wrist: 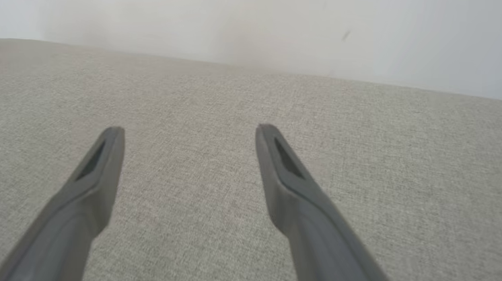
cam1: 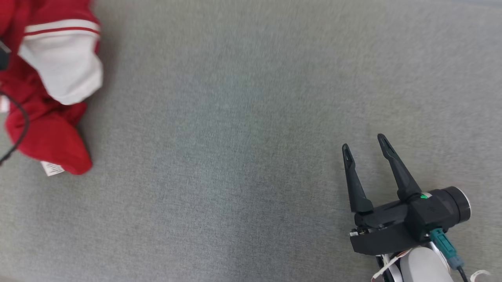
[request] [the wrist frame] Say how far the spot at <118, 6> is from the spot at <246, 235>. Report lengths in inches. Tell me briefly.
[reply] Roughly 20 inches.
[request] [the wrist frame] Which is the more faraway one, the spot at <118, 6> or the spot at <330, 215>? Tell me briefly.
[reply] It's the spot at <118, 6>.
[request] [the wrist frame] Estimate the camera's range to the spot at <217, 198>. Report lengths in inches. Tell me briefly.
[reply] Approximately 7 inches.
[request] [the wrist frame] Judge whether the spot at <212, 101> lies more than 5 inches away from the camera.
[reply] yes
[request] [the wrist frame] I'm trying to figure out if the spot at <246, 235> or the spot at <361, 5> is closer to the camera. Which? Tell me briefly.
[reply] That's the spot at <246, 235>.
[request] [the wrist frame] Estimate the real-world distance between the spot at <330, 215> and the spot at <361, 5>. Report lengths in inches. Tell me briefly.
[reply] Close to 16 inches.
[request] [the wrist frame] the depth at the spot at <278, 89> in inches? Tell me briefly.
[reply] 11 inches from the camera.
